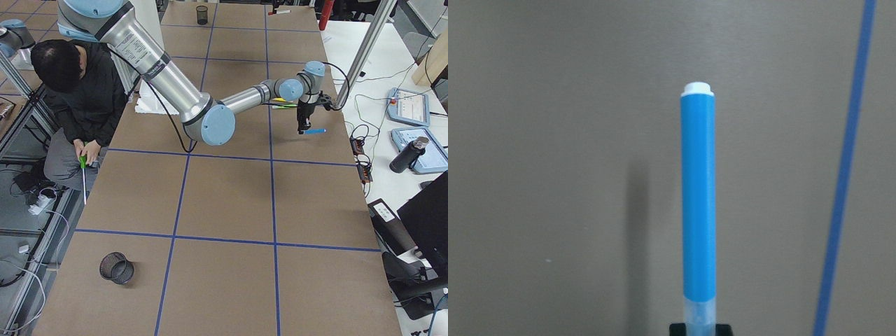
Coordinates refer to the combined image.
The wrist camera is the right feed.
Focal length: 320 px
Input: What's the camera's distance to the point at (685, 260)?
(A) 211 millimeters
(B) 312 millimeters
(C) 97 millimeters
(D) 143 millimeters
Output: D
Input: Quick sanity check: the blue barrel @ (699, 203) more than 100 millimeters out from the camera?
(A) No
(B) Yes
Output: B
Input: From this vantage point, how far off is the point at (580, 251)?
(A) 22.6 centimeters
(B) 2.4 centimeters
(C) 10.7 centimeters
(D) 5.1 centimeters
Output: A
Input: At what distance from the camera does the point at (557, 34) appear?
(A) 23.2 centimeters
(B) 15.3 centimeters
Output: A
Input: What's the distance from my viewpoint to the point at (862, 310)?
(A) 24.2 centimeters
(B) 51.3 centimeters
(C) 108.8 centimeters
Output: A
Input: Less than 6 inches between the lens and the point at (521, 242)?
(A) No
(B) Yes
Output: A
